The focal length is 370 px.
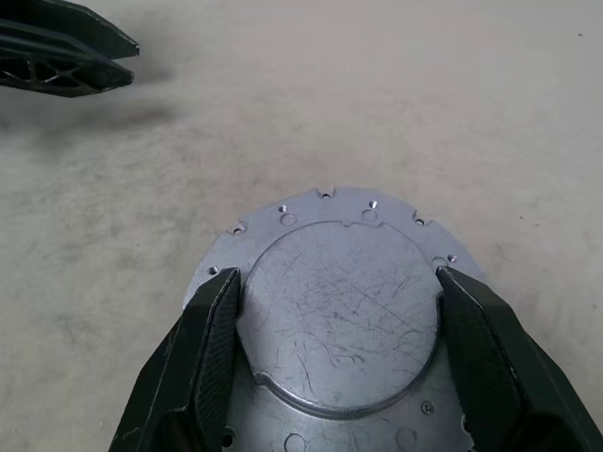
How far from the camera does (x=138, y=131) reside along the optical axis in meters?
0.20

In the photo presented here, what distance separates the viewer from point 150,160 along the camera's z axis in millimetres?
184

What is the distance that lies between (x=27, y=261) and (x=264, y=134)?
4.74 inches

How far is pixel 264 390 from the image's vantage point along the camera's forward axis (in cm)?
8.8

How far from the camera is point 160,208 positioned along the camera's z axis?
166 mm

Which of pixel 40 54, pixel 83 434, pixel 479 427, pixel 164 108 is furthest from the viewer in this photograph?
pixel 164 108

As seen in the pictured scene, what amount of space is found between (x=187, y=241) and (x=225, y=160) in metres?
0.05

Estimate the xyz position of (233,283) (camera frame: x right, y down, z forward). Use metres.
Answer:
(-0.017, 0.015, 0.097)

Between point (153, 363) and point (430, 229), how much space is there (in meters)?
0.09

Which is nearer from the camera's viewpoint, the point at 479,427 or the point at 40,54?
the point at 479,427

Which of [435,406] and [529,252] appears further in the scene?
[529,252]

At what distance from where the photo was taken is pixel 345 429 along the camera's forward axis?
82mm

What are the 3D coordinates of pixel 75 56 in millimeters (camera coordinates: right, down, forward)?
(-93, -72, 153)

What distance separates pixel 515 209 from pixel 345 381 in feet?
0.38

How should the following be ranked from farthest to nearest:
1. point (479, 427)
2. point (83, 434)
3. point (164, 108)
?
point (164, 108), point (83, 434), point (479, 427)

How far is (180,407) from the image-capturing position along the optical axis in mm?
61

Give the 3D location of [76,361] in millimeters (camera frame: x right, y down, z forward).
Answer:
(-76, 46, 126)

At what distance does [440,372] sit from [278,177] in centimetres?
11.1

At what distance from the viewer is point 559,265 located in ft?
0.46

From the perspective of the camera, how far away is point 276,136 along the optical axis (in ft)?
0.62

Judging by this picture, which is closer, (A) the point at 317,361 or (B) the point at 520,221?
(A) the point at 317,361

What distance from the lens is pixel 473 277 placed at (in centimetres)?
10.5

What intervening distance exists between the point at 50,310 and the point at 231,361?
92mm
